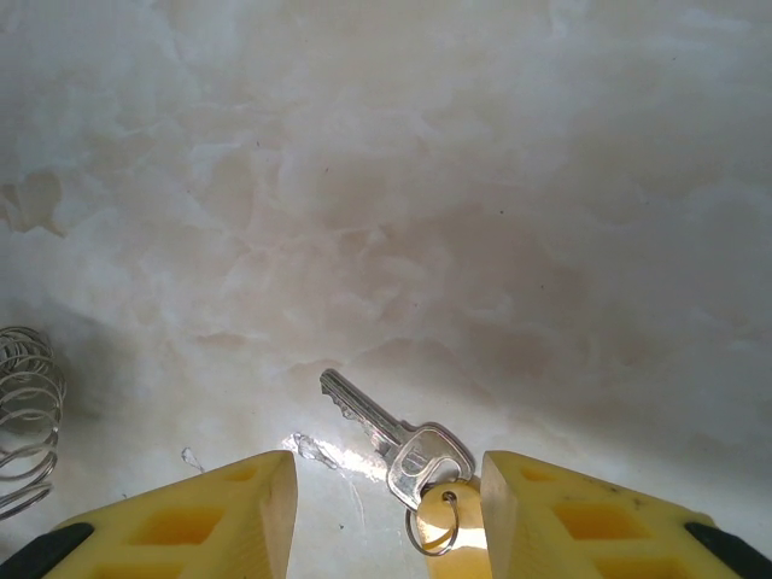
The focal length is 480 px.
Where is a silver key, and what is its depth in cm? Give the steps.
Location: (416, 452)
Edge pixels: (327, 369), (433, 475)
Size in pixels = sqrt((433 - 327)**2 + (475 - 369)**2) = 150 px
True size ~ 4.4 cm
Depth = focal length * true size / size in pixels = 480 * 4.4 / 150 = 14.1 cm
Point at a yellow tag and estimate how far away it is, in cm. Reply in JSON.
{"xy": [462, 560], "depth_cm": 12.9}
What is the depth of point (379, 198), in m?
0.138
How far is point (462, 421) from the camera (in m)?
0.132
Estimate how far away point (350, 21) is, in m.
0.139
